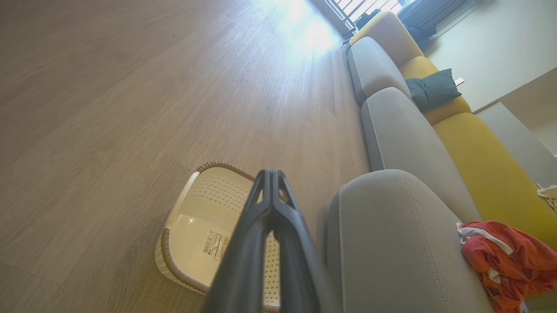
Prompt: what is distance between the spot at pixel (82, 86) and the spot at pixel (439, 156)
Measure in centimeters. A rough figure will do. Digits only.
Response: 156

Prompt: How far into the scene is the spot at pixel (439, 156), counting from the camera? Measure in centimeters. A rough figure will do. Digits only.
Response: 118

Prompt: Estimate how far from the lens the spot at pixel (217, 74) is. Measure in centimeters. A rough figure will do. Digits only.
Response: 85

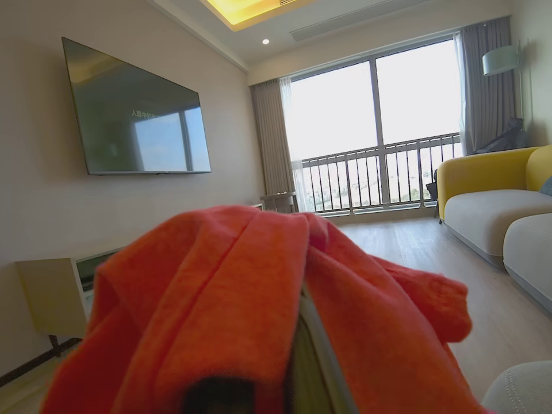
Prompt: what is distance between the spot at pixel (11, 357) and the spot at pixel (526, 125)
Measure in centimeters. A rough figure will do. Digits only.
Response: 418

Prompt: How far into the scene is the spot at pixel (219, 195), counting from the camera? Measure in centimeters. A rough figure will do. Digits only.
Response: 284

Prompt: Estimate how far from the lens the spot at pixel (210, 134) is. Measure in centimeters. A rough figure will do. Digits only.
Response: 287

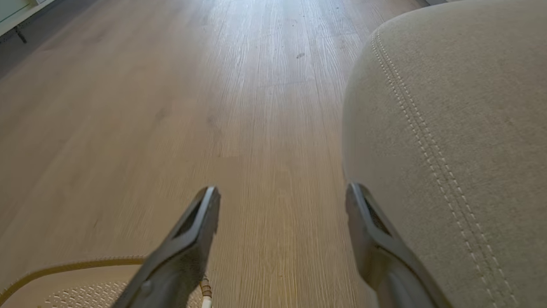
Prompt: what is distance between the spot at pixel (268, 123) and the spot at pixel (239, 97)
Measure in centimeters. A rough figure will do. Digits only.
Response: 17

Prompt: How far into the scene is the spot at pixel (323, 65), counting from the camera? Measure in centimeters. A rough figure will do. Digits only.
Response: 100

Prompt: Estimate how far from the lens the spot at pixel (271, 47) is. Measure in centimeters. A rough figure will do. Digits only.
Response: 116

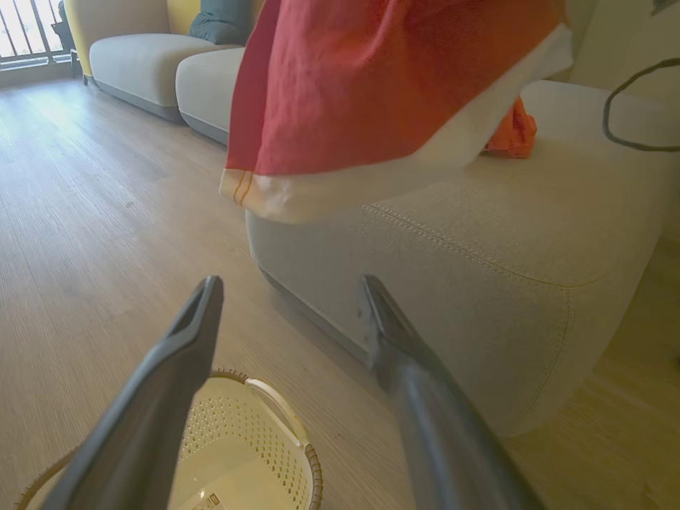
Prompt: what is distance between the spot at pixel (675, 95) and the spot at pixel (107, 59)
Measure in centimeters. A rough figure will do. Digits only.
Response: 273

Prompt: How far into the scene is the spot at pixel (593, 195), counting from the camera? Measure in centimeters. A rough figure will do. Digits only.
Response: 47

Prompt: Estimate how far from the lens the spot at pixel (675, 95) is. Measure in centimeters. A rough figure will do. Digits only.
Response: 131

